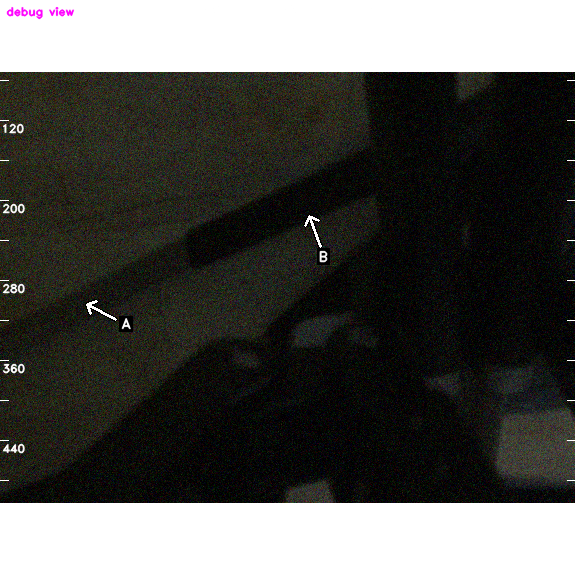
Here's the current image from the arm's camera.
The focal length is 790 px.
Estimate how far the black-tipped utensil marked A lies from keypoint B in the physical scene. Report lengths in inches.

about 3.0 in

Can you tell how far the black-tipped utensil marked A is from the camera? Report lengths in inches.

about 10.1 in

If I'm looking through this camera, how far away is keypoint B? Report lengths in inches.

about 9.5 in

